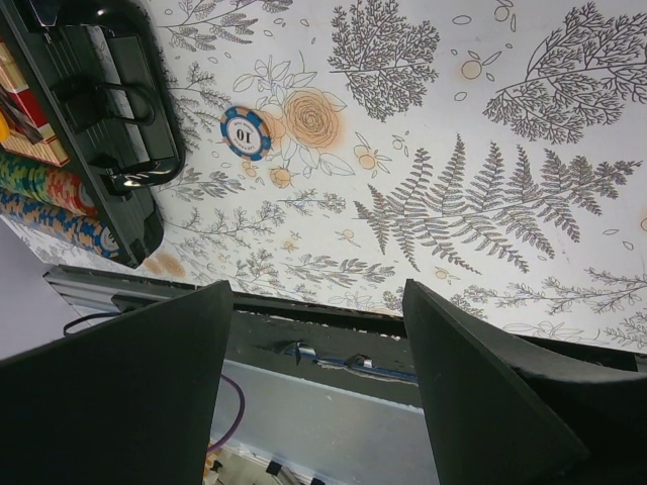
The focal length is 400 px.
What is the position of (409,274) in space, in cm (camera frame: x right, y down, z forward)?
(6.6, 2.3, 29.9)

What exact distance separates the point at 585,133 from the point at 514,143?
0.102 feet

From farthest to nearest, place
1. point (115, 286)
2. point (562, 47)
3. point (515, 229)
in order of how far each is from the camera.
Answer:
point (115, 286) → point (515, 229) → point (562, 47)

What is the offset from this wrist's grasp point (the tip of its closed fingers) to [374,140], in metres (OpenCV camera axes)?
(0.034, -0.079, 0.088)

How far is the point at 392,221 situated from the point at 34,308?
2.399ft

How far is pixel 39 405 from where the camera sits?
50 millimetres

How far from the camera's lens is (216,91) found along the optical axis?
0.871 feet

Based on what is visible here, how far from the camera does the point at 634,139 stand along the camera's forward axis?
0.179m

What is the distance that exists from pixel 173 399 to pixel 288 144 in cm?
20.8

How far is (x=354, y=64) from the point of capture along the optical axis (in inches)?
8.37

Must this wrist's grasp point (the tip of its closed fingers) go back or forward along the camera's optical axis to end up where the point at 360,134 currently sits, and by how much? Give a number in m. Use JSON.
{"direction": "forward", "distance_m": 0.090}

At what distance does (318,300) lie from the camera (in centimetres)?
37.6

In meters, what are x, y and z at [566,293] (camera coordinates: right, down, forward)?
(0.155, 0.031, 0.249)

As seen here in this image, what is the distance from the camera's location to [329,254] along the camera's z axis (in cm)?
32.5

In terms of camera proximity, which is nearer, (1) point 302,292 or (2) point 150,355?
(2) point 150,355

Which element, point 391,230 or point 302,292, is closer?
point 391,230

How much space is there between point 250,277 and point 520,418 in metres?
0.352

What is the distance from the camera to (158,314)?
0.094 meters

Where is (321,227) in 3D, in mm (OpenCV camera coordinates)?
(0, -13, 308)

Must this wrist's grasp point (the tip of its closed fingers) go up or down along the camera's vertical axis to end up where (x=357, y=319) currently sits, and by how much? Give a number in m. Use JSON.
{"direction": "down", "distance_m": 0.053}

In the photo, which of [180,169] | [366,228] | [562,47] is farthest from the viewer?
[180,169]

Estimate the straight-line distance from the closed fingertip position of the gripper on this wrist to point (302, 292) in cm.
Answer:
23.2

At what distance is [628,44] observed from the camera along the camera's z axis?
0.158 metres

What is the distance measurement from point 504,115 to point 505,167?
1.16 inches

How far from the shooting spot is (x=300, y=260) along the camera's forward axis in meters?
0.346

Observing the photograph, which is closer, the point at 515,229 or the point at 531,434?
the point at 531,434

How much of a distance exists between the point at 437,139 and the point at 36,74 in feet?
0.830
